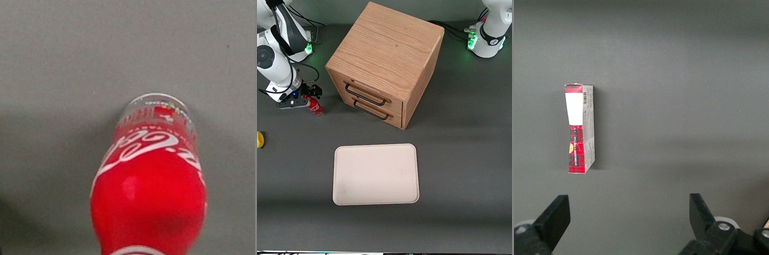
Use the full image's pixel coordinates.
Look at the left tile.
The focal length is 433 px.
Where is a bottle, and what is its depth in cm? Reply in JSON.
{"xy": [147, 219], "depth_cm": 16.1}
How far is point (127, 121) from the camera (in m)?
0.24
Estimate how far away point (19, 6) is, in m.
0.28
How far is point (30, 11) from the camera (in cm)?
27.7
